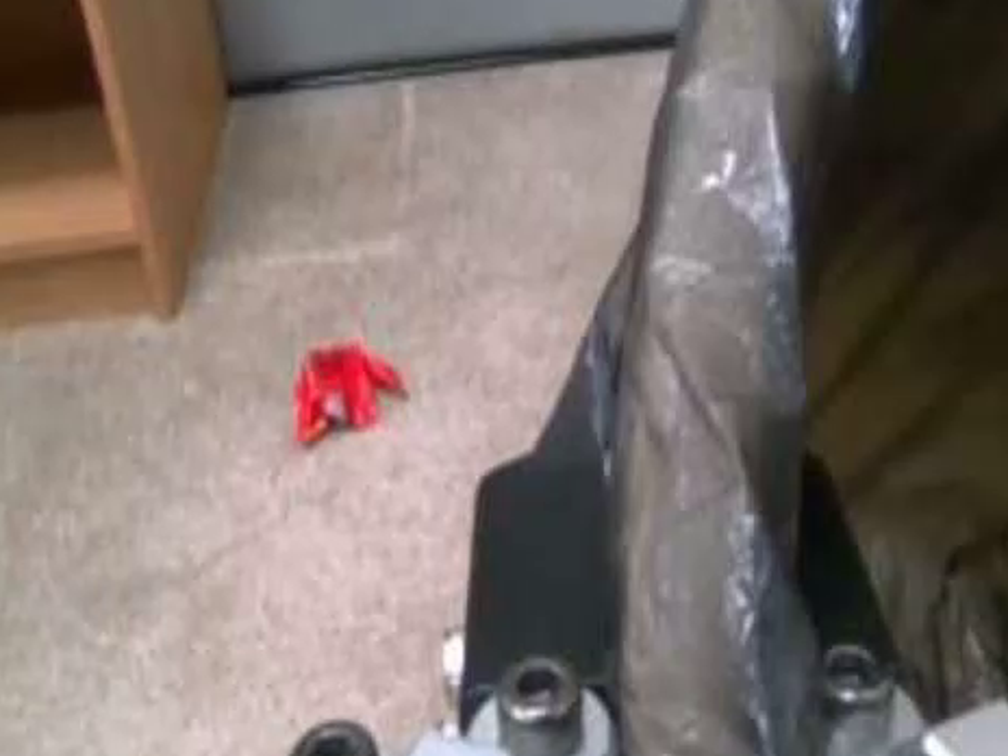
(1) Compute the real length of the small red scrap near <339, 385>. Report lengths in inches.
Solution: 3.1 in.
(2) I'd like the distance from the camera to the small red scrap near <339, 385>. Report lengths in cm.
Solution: 83.1 cm.
